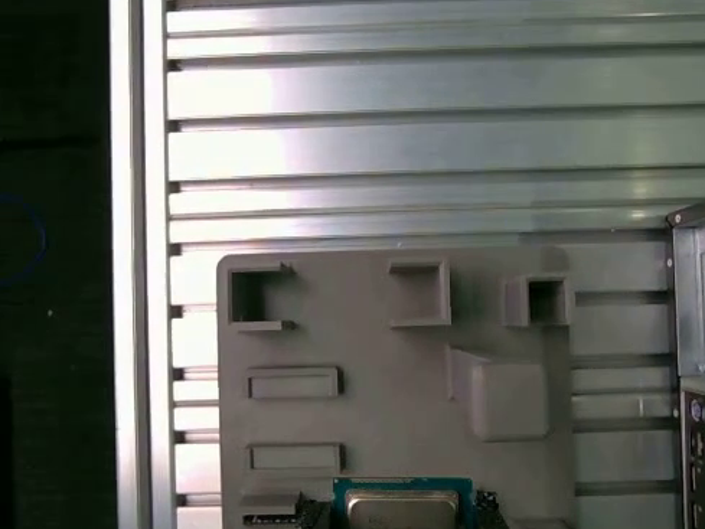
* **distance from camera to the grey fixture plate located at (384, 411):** 34.7 cm
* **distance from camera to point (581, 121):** 36.5 cm
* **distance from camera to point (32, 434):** 120.9 cm
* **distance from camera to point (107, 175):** 125.9 cm
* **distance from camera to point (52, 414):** 121.2 cm
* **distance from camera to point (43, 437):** 120.8 cm
